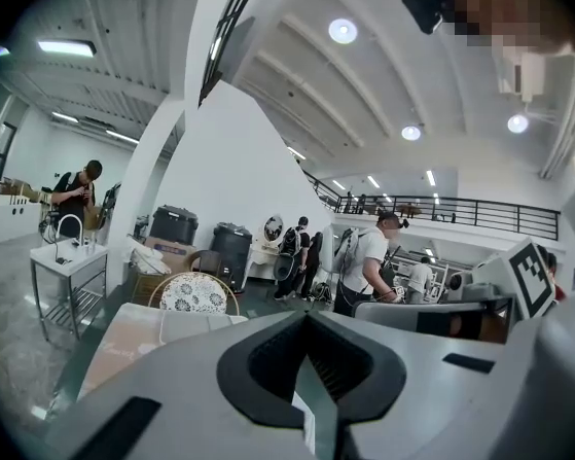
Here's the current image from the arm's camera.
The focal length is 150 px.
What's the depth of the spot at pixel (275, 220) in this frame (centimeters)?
326.6 centimeters.
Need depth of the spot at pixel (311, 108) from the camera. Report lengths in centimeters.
503.9 centimeters.
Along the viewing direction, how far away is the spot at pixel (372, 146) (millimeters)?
5525 millimeters.
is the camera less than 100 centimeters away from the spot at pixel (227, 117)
No.
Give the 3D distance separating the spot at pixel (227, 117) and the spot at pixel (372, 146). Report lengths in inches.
225.2 inches.
